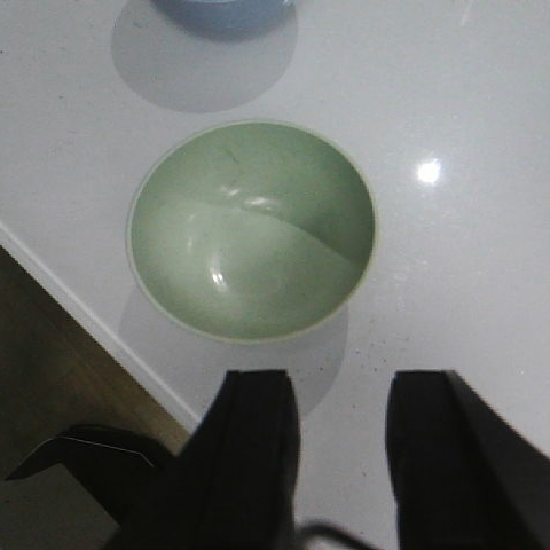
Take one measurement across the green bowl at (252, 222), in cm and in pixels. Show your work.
Real size: about 12.9 cm
Edges: (128, 231), (374, 231)
Size in the image = 374 - 128 = 246 px
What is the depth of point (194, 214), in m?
0.339
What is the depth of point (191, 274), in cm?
33.4
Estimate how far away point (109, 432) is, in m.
1.075
